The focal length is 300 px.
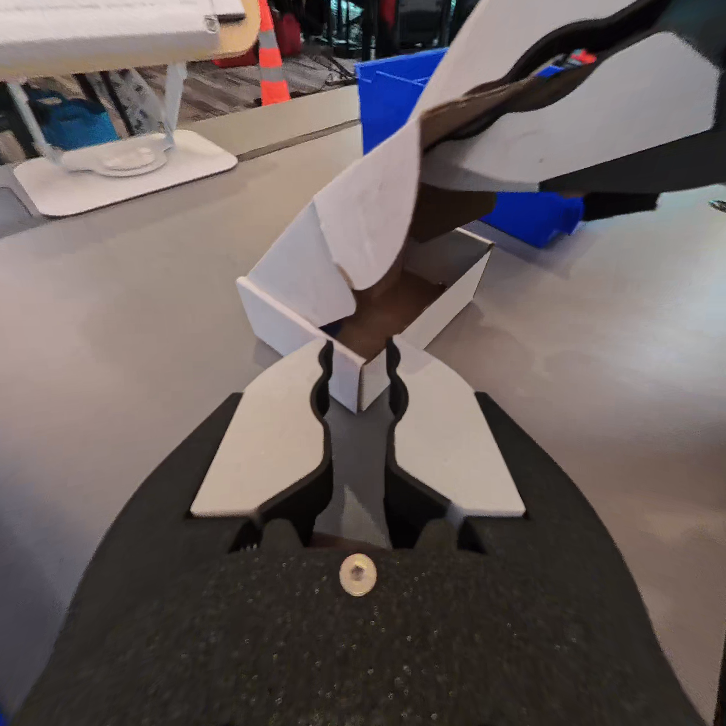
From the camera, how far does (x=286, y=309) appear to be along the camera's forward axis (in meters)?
0.17

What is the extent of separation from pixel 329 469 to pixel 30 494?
198 millimetres

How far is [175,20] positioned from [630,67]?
384 millimetres

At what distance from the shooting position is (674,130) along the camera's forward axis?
0.08 meters

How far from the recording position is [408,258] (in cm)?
26.5

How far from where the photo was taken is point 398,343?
0.12m

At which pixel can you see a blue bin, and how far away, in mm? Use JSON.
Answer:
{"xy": [393, 102], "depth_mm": 333}

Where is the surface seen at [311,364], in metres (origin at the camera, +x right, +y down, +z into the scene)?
(-0.018, 0.001, 0.106)

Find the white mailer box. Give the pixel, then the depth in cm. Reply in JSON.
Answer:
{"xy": [298, 334], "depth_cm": 17.6}

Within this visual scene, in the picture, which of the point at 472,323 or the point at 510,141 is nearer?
the point at 510,141

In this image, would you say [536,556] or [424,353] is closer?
[536,556]

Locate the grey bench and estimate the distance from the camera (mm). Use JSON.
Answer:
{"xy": [118, 314], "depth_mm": 243}

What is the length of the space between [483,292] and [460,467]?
24.1 centimetres

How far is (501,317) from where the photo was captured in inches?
10.21

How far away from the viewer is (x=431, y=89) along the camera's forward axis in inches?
4.39

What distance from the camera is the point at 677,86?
3.19 inches

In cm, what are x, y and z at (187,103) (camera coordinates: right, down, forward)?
(-146.2, -216.3, 253.5)

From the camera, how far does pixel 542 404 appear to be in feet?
0.69

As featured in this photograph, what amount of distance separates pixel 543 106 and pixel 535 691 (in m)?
0.14
